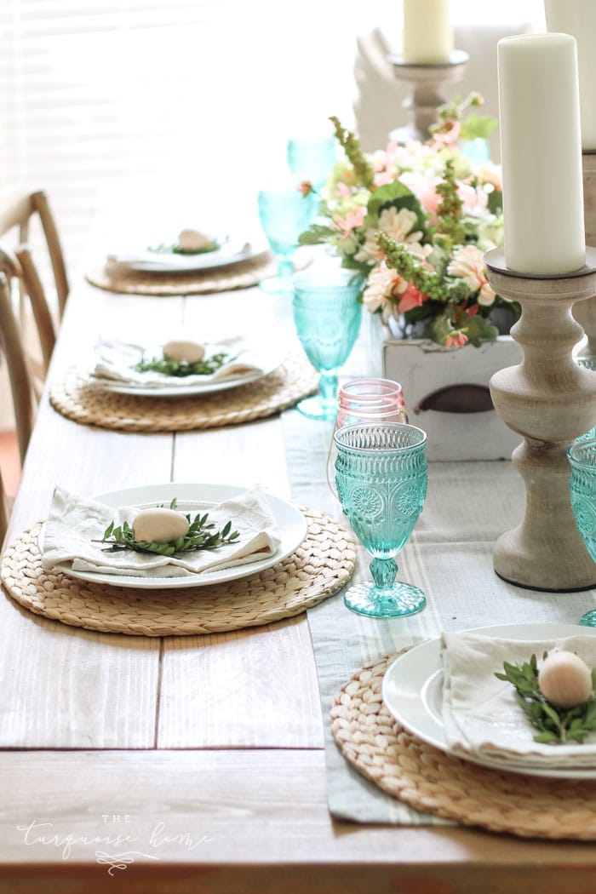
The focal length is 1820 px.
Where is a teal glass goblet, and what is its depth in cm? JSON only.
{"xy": [381, 507], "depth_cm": 170.1}
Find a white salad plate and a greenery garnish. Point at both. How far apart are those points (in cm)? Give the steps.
White salad plate: pixel (195, 504), depth ≈ 190.9 cm
Greenery garnish: pixel (183, 544), depth ≈ 179.5 cm
Difference across the image ≈ 3.6 cm
Depth difference = 190.9 - 179.5 = 11.4 cm
Straight-line distance = √(difference across the image² + depth difference²) = √(3.6² + 11.4²) = 12.0 cm
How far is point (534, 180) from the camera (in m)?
1.695
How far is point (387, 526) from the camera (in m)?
1.708
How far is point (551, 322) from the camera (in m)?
1.737
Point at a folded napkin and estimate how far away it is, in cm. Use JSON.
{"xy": [97, 517], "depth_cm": 186.0}
